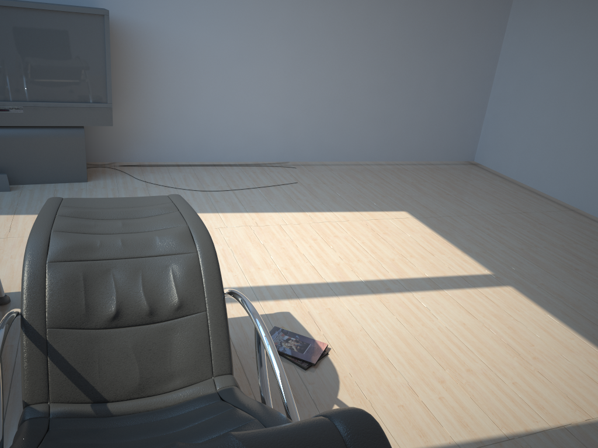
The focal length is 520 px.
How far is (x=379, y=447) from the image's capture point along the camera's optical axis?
0.90m

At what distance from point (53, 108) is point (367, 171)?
3.25 m

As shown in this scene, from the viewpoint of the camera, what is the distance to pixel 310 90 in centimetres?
552

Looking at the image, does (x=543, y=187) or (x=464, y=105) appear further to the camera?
(x=464, y=105)

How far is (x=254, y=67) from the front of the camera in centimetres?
521

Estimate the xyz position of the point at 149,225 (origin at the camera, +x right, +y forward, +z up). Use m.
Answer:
(-0.65, 2.25, -0.01)

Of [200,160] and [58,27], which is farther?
[200,160]

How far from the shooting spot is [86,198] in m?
2.47

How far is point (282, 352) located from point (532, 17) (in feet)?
16.4

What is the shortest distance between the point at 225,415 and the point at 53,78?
3740 mm

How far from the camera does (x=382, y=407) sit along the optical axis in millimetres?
2348

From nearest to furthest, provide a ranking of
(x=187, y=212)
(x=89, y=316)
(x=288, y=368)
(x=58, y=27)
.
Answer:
(x=89, y=316)
(x=187, y=212)
(x=288, y=368)
(x=58, y=27)

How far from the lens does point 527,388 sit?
258 cm

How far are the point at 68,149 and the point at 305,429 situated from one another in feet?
13.7

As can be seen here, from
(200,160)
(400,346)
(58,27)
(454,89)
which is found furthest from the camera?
(454,89)

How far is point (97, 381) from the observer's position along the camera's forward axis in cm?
176

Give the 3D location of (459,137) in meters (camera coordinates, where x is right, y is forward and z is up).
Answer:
(2.00, 6.45, 1.08)

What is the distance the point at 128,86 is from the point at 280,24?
62.5 inches

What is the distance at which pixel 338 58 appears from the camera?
548cm

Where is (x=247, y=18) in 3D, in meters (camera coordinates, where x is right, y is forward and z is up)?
(-0.49, 5.00, 1.98)

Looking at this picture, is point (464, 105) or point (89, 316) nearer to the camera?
point (89, 316)

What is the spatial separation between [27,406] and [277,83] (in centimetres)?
427

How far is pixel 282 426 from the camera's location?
0.93 metres
